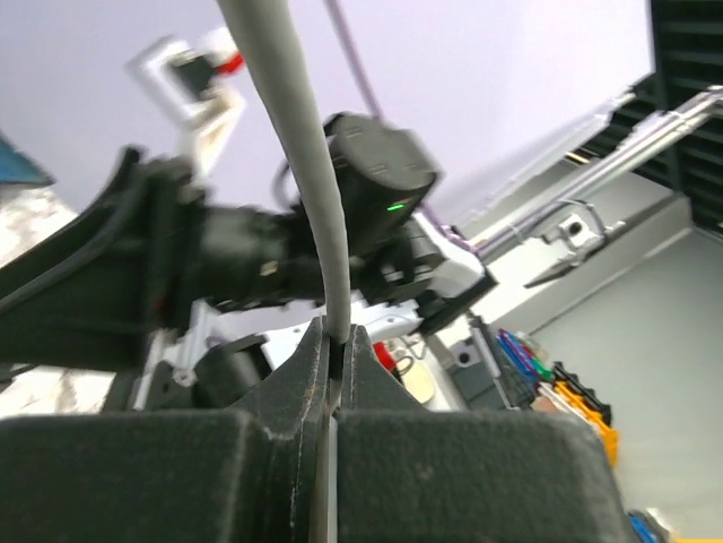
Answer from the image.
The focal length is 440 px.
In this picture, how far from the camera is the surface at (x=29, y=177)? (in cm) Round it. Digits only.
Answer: 48
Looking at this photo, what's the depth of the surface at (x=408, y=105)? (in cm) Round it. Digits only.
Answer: 74
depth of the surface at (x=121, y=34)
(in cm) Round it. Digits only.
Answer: 54
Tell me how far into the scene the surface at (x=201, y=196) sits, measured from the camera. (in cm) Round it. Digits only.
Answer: 21
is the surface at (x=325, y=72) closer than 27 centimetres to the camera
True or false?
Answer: false
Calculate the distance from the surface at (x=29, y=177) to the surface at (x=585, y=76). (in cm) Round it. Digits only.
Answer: 88
